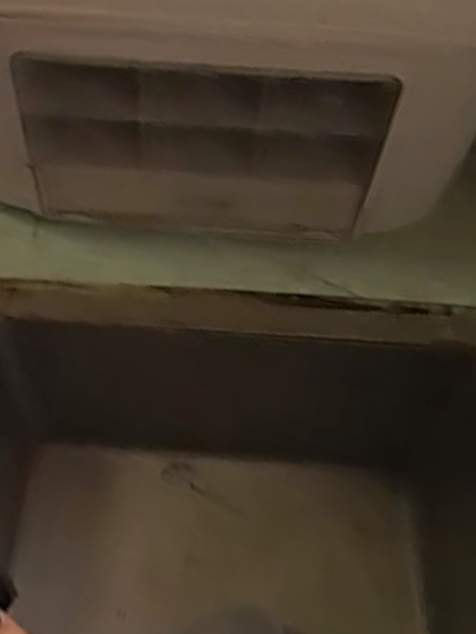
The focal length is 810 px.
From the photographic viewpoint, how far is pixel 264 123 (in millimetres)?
505

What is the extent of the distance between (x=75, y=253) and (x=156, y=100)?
0.174m

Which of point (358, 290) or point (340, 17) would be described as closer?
point (340, 17)

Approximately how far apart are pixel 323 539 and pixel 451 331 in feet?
0.761

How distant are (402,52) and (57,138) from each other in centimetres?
22.6

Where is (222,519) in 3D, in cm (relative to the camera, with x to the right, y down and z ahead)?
(-1.5, 17.2, 73.0)

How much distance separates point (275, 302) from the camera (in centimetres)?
59.6

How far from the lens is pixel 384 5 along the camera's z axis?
0.421 m

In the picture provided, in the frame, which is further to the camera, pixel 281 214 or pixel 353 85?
pixel 281 214

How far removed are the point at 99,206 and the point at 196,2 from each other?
203mm

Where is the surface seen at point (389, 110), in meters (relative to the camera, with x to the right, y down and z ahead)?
(0.090, -0.124, 0.485)

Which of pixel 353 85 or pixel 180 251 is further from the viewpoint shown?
pixel 180 251

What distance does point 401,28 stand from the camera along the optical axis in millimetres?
425

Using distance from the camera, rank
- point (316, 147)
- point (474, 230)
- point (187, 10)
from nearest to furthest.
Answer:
point (187, 10) → point (316, 147) → point (474, 230)

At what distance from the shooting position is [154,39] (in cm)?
43.0

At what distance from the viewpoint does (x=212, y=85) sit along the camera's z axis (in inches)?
18.81

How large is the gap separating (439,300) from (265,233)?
0.439 feet

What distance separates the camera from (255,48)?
0.433 m

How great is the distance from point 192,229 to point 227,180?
0.197 ft

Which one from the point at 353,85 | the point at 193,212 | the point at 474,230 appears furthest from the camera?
the point at 474,230

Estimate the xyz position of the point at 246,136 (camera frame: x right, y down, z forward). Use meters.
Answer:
(0.006, -0.117, 0.517)

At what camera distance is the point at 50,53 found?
44.0 centimetres

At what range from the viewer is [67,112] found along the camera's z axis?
19.63 inches
